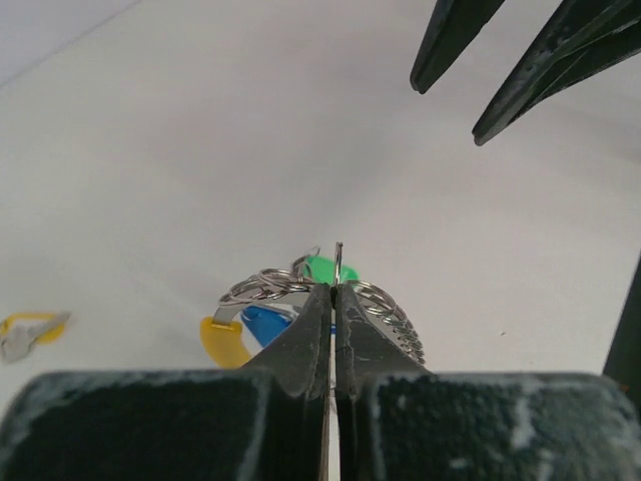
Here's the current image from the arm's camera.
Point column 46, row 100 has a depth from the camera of 52.1 centimeters.
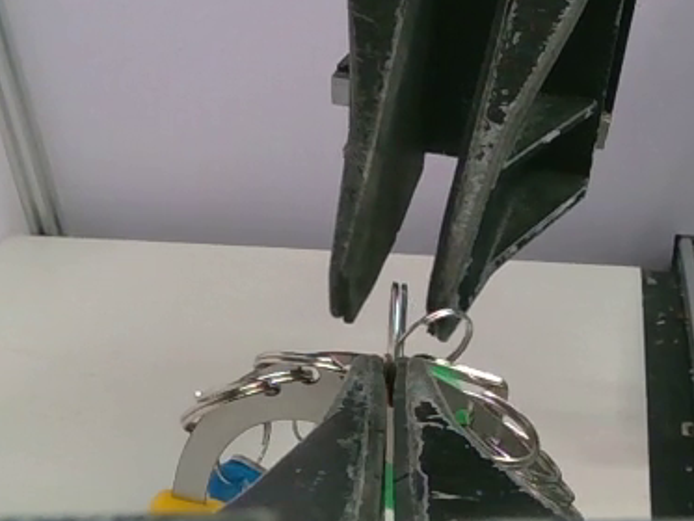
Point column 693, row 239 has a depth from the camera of 77.7 centimeters.
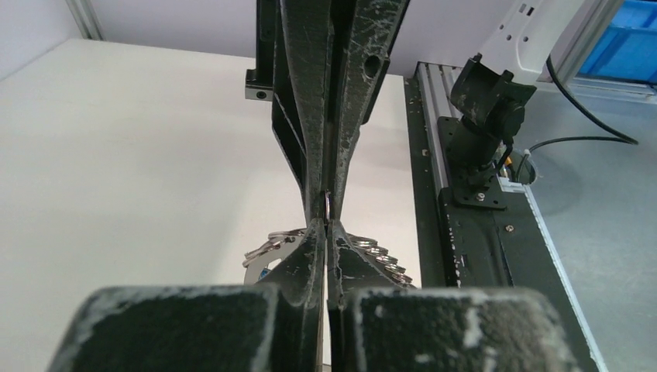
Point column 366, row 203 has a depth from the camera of 43.7 centimeters.
